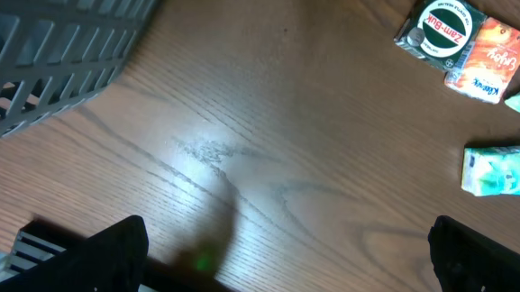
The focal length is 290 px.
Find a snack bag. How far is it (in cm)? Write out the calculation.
Location: (478, 78)
Endpoints: (467, 48), (513, 75)
Size in the image = √((513 - 467)² + (75 - 48)²) = 53 px
Physical size ≈ 5.4 cm
Depth = focal length × physical size / size in the image = 290 × 5.4 / 53 = 29.5 cm
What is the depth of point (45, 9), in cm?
14.7
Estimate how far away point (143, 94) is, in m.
0.315
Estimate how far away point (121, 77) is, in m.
0.310
